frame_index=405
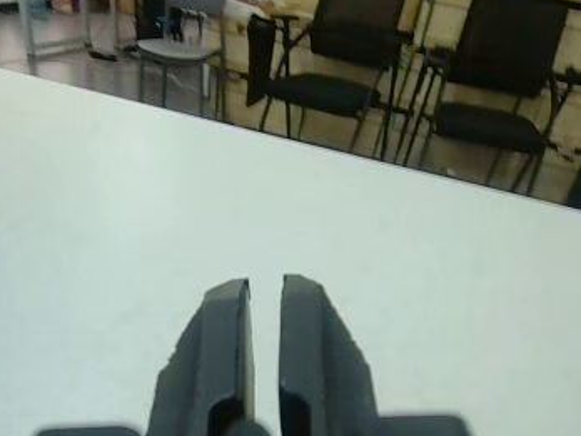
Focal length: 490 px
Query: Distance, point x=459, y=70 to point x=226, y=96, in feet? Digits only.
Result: 3.9
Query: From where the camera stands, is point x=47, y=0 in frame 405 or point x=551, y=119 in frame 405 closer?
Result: point x=551, y=119 in frame 405
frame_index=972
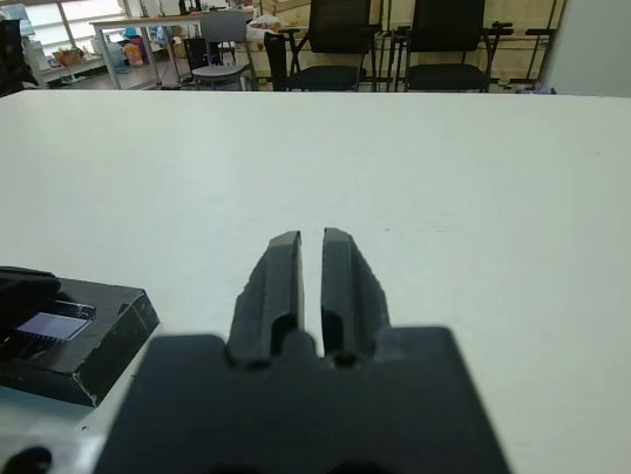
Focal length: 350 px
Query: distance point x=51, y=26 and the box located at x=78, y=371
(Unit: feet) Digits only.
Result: 15.3
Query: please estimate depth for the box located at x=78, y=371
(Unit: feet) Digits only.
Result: 0.5
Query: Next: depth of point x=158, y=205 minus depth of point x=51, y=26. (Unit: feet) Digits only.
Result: -10.3
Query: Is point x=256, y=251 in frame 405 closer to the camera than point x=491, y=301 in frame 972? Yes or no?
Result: no
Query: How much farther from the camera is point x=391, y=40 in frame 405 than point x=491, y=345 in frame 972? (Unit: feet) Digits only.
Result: 7.6
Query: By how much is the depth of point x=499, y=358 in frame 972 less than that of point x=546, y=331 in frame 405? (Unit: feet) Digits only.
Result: 0.6
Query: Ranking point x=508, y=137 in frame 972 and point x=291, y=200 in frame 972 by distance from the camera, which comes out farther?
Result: point x=508, y=137 in frame 972
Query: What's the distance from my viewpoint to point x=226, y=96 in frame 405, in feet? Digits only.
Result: 9.4
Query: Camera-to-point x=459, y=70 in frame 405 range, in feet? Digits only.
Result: 8.0
